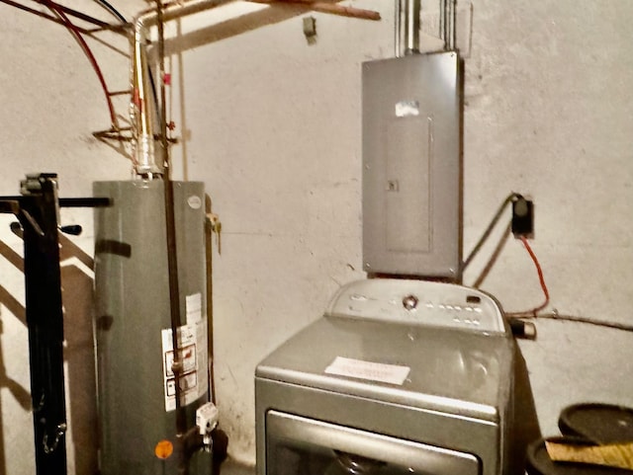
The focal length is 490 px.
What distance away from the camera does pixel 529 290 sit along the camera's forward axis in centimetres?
132

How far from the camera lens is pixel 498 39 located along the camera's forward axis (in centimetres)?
130

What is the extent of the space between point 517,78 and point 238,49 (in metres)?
0.91

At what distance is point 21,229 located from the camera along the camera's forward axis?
1152mm

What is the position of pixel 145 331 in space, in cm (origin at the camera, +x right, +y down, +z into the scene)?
(-49, 27, 143)

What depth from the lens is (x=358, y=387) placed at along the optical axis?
0.93 meters

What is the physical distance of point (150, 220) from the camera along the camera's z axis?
141 cm

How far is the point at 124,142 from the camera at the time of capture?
177 cm

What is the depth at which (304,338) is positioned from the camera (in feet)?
3.95

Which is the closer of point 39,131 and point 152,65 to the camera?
point 39,131

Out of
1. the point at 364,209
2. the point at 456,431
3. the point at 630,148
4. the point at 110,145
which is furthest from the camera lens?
the point at 110,145

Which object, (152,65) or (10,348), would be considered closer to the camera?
(10,348)

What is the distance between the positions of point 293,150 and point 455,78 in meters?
0.56

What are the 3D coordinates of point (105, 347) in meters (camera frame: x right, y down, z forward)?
(-0.63, 0.33, 1.49)

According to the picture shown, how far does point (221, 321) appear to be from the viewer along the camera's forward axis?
1822mm

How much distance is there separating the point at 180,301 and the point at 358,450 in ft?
2.47

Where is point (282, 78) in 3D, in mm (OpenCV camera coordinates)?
(-111, -518, 1608)

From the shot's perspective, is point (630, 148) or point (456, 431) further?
point (630, 148)

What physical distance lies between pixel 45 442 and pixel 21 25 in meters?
1.17

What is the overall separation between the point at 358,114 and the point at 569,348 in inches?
34.3

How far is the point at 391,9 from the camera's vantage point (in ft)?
4.69

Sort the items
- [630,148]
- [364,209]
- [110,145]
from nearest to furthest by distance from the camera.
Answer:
[630,148], [364,209], [110,145]

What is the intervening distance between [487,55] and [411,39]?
0.21 metres
